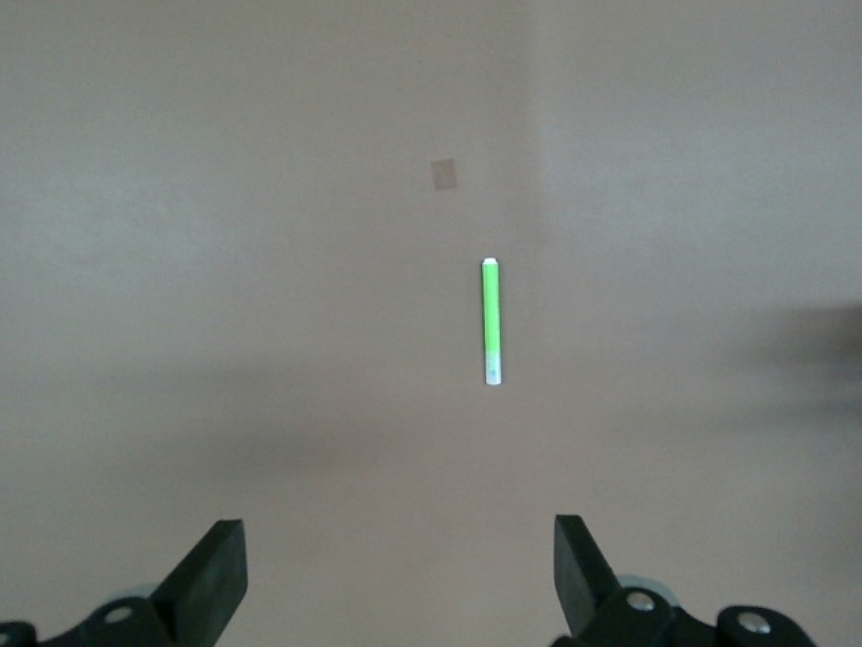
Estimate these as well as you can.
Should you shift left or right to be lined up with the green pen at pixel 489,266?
right
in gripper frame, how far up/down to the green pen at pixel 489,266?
up by 9.4 cm
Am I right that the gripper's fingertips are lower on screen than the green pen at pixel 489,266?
yes
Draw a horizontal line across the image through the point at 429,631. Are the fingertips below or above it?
above
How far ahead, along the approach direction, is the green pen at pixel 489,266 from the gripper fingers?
38.6 cm
